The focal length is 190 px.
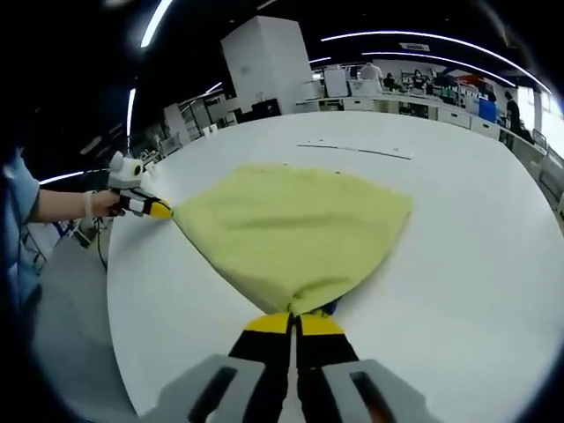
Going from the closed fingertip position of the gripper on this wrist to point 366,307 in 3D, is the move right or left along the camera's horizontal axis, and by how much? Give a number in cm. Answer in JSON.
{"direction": "right", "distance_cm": 4.7}

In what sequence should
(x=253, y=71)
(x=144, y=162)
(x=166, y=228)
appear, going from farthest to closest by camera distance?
(x=144, y=162) → (x=253, y=71) → (x=166, y=228)

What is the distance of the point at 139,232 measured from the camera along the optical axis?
0.323 meters

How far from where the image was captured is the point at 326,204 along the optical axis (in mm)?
221

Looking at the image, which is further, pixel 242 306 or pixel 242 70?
pixel 242 70

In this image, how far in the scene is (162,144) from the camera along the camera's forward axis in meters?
3.678

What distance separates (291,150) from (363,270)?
15.43 inches

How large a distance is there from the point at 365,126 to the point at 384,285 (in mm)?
586

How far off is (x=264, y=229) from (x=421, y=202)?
0.208 m

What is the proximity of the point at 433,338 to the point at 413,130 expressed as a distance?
2.015 ft

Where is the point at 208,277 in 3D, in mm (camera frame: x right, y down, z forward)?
(-94, 57, 188)

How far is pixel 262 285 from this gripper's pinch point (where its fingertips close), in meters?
0.048

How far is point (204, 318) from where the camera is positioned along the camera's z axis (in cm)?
14.8

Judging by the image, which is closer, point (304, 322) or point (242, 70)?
point (304, 322)

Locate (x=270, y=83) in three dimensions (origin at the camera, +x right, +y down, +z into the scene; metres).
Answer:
(-0.332, -2.150, 2.166)

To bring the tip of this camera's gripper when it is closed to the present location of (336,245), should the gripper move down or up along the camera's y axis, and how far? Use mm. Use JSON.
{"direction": "up", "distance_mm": 37}

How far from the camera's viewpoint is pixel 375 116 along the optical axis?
660 mm

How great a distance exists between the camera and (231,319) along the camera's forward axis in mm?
144

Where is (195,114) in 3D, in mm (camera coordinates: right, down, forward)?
(-3150, -3646, 4612)

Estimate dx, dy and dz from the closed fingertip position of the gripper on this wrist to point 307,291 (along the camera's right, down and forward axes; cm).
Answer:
(0.0, -0.4, 1.1)

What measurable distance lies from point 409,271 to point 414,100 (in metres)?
2.646

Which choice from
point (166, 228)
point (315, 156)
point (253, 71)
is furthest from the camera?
point (253, 71)

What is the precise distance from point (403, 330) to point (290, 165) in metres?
0.344

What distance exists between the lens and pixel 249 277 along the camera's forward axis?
0.168 meters

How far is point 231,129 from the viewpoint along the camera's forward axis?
1165mm

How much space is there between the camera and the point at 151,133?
3.827m

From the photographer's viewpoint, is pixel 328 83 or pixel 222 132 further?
pixel 328 83
